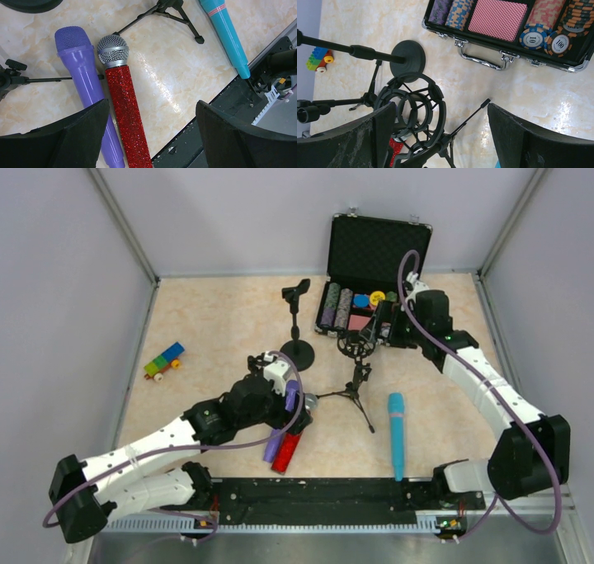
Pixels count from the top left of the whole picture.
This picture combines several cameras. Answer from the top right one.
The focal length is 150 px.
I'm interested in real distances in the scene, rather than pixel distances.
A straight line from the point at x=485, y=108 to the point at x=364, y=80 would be 38.6 cm long.
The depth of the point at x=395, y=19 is 42.1 cm.
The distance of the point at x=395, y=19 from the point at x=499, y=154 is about 42.7 cm.
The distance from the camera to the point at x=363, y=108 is 48.1 cm.
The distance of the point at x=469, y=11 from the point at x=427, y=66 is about 15.5 cm.
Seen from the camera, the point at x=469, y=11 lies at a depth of 29.2 cm.
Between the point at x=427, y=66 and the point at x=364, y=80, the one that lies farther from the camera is the point at x=364, y=80.
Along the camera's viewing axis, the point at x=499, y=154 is 11.7 cm out.
